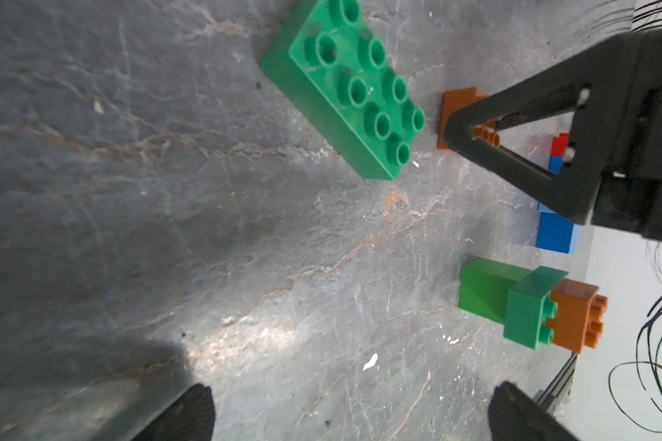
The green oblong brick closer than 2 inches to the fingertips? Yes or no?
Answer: no
